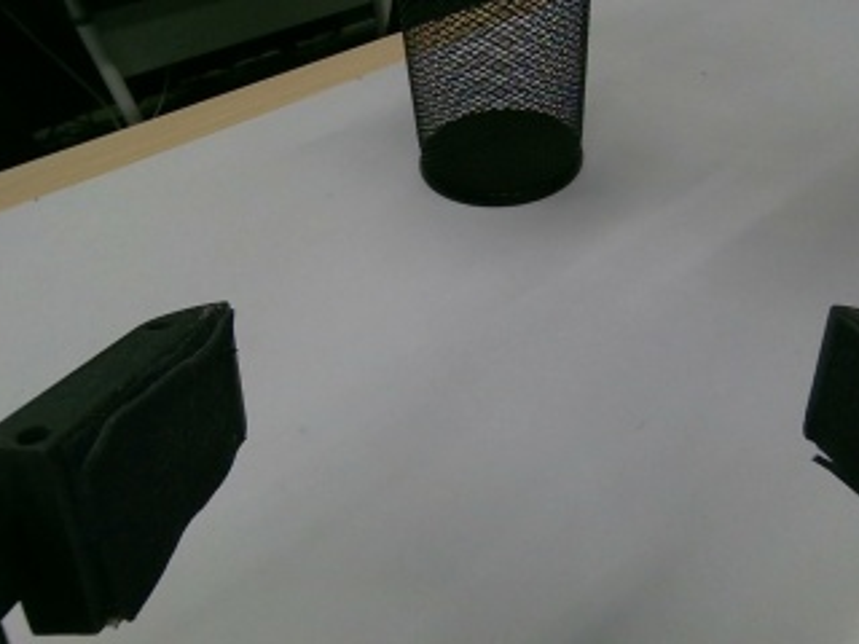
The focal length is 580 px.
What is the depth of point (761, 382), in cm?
19.8
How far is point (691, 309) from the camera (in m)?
0.223
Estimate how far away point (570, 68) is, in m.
0.246
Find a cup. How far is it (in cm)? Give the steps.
Location: (497, 103)
Edge pixels: (414, 103), (583, 103)
Apparent size = 583 − 414 = 169 px
Actual size ≈ 7.6 cm
Depth = focal length × actual size / apparent size = 580 × 7.6 / 169 = 26.1 cm
